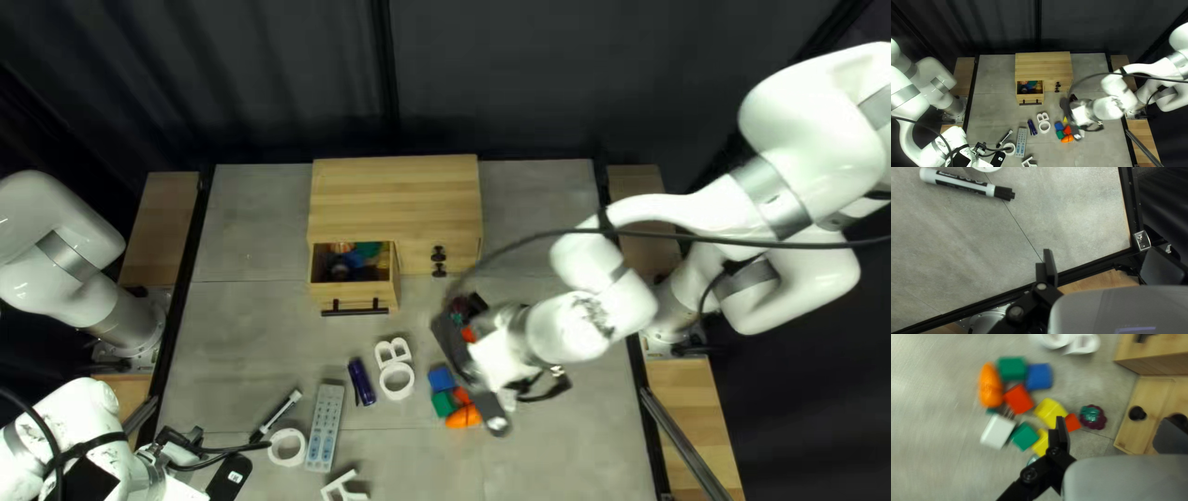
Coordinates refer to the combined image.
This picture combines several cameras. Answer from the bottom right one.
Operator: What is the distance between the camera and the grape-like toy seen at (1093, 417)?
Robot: 308 mm
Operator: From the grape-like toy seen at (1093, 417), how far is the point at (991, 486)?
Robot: 238 mm
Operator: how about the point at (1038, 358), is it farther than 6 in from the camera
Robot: Yes
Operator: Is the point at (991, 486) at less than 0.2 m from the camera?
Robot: No
